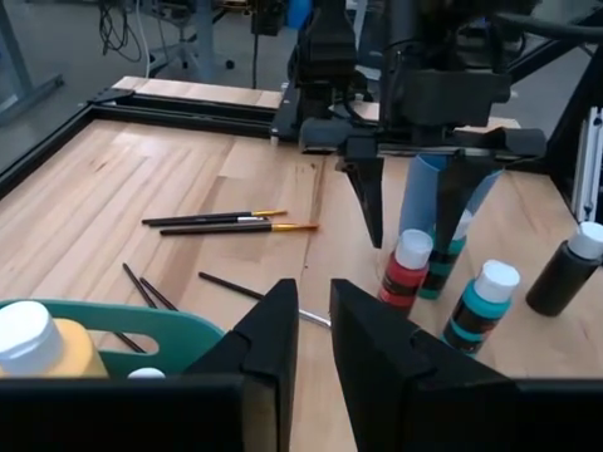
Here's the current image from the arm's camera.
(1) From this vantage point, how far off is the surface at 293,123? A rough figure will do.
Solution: approximately 635 millimetres
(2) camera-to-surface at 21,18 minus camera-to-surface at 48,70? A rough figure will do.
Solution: approximately 824 millimetres
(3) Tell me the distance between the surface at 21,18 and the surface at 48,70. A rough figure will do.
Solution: approximately 1416 millimetres
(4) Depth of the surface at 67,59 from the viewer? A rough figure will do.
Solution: approximately 3004 millimetres
